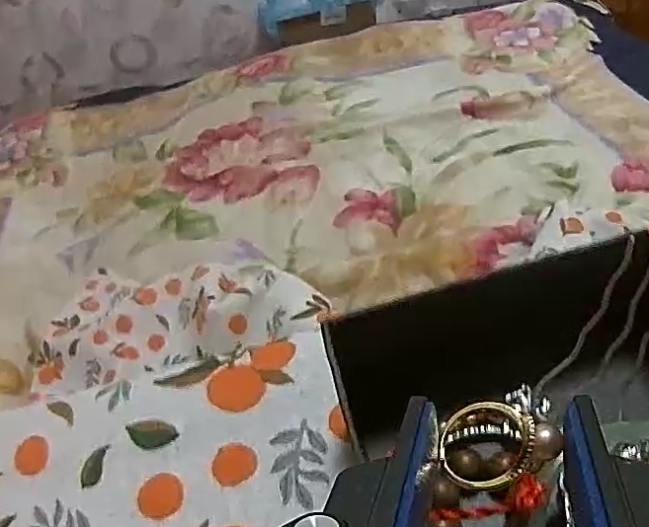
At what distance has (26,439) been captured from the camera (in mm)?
263

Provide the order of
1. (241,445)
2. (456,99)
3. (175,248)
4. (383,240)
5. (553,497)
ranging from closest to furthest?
(553,497)
(241,445)
(383,240)
(175,248)
(456,99)

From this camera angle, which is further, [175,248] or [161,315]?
[175,248]

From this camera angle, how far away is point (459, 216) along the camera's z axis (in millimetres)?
766

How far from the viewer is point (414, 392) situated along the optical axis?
22.2 cm

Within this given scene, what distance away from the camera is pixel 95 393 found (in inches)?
10.89

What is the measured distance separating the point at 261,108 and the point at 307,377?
0.96 meters

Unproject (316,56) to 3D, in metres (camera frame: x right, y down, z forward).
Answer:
(-0.033, -0.436, 1.252)

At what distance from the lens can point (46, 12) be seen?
172.4 centimetres

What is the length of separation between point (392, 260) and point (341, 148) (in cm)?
31.5

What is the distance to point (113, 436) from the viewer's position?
0.26 meters

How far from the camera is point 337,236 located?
0.79m

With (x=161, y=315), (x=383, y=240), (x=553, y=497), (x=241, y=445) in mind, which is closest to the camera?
(x=553, y=497)

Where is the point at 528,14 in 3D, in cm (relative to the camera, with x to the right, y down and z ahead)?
(44.2, -57.9, 125.5)

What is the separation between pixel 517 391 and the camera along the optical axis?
0.722 ft

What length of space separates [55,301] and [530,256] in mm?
633

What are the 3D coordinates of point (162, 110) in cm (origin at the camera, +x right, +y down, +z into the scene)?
(-35.5, -31.3, 122.8)

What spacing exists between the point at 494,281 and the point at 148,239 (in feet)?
2.48

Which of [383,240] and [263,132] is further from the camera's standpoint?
[263,132]

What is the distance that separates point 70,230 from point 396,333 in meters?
0.88

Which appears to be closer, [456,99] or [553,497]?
[553,497]

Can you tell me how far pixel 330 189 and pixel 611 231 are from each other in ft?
1.32

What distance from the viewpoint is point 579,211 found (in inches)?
28.61
